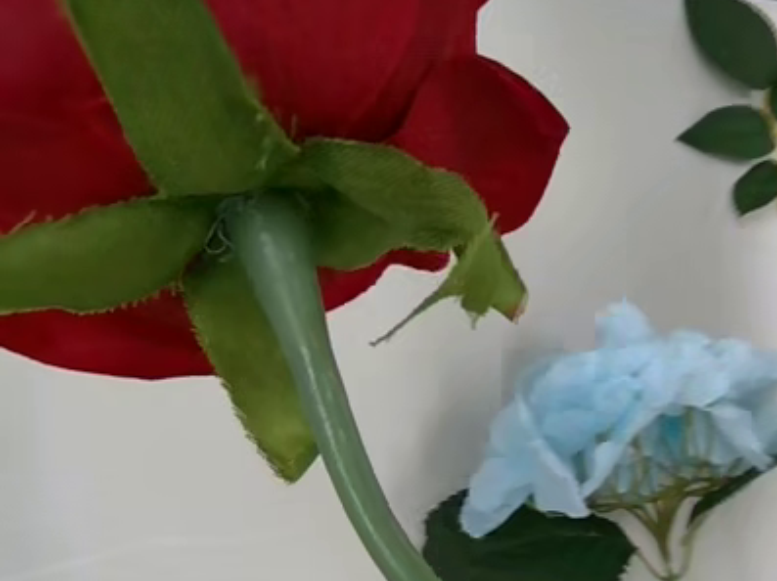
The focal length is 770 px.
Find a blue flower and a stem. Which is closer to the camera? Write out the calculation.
Blue flower: pixel (635, 415), depth ~ 30.3 cm
Stem: pixel (278, 255), depth ~ 8.1 cm
Comparison: 8.1 < 30.3
Answer: stem
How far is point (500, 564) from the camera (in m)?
0.336
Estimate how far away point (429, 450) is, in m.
0.364
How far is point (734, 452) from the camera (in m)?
0.311
